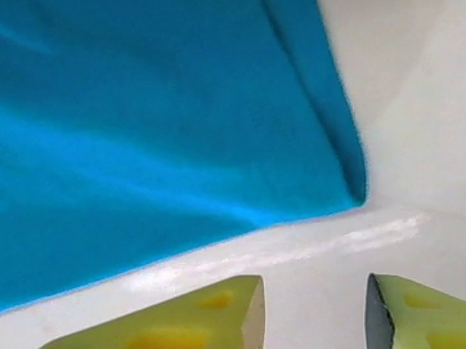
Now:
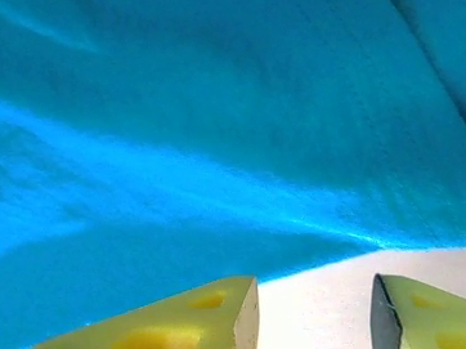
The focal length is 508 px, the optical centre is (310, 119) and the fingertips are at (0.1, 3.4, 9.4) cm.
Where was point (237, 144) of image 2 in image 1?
[151, 134]
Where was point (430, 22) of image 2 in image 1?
[303, 56]
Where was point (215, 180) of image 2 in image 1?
[131, 164]
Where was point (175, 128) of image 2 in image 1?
[102, 118]
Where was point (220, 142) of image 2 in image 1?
[138, 131]
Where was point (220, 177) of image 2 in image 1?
[136, 161]
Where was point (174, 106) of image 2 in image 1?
[103, 101]
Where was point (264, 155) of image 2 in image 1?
[173, 143]
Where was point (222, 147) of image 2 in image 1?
[139, 135]
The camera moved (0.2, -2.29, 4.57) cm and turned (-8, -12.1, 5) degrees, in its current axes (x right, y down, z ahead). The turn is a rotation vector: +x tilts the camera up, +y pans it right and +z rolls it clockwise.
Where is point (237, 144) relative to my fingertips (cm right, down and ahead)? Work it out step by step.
In image 1: (151, 134)
Lens distortion: small
Corrected for the turn = (151, 134) rotated by (8, 12.1, -5) degrees = (261, 72)
Disparity in y = 72 - 144 = -72 px
Pixels from centre = 72 - 119 = -47 px
Depth = (focal length · move down - pixels from centre · move ahead) / disparity = (508 · (-2.29) - (-47) · 4.57) / (-72) = (-1163.32 - (-214.79)) / (-72) = -948.53 / (-72) = 13.2 cm
Right of the camera = (x - centre x) · depth / focal length = (237 - 310) · 13.2 / 508 = -1.9 cm
Down from the camera = (y - centre y) · depth / focal length = (144 - 119) · 13.2 / 508 = 0.6 cm
From the fingertips = (right, down, depth) - fingertips = (-1.9, 0.6, 13.2) - (0.1, 3.4, 9.4) = (-2.0, -2.8, 3.8) cm
Would closing now pinch that exact spot? no
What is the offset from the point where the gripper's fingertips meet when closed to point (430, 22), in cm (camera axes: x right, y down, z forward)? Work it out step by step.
In image 1: (303, 56)
Lens distortion: small
Corrected for the turn = (303, 56) rotated by (8, 12.1, -5) degrees = (404, -24)
Disparity in y = -24 - 22 = -46 px
Pixels from centre = -24 - 119 = -143 px
Depth = (focal length · move down - pixels from centre · move ahead) / disparity = (508 · (-2.29) - (-143) · 4.57) / (-46) = (-1163.32 - (-653.51)) / (-46) = -509.81 / (-46) = 11.1 cm
Right of the camera = (x - centre x) · depth / focal length = (430 - 310) · 11.1 / 508 = 2.6 cm
Down from the camera = (y - centre y) · depth / focal length = (22 - 119) · 11.1 / 508 = -2.1 cm
From the fingertips = (right, down, depth) - fingertips = (2.6, -2.1, 11.1) - (0.1, 3.4, 9.4) = (2.5, -5.5, 1.7) cm
Would closing now pinch that exact spot? no
